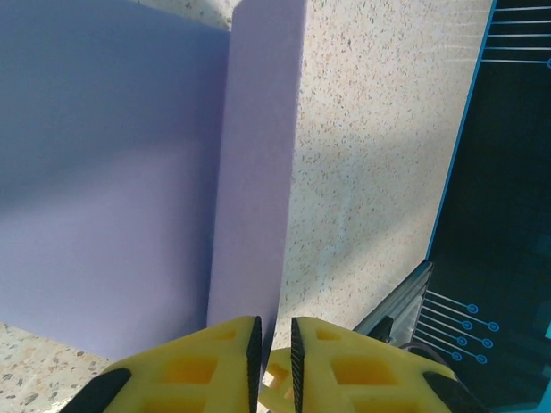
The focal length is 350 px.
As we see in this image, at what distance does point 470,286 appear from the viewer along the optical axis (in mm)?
650

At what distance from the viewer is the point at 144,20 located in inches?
4.79

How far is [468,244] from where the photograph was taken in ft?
2.100

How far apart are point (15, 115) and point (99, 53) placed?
1.29 inches

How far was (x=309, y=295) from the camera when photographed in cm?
29.0

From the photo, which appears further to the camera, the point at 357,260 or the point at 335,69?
the point at 357,260

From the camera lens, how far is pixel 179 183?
15.4 centimetres

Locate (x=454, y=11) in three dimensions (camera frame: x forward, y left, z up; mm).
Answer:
(378, -195, 214)

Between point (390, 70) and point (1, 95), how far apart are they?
276mm

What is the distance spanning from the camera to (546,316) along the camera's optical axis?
1.920ft

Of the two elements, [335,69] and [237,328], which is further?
[335,69]

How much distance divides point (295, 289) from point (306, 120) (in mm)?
128

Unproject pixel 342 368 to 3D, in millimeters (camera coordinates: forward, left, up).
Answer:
(69, -13, -32)

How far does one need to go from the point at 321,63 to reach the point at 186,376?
0.193m

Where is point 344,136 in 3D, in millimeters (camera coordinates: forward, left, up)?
(261, -51, 52)

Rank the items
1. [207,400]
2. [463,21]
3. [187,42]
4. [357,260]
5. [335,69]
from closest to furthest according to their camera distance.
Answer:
[207,400], [187,42], [335,69], [357,260], [463,21]

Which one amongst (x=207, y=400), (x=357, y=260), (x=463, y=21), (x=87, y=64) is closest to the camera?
(x=207, y=400)

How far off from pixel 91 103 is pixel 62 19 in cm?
2.5

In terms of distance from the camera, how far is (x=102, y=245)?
13.3 centimetres

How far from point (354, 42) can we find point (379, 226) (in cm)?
20.6

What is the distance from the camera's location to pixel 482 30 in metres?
0.499

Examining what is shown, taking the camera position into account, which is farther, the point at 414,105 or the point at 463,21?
the point at 463,21

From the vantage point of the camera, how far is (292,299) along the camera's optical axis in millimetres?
269
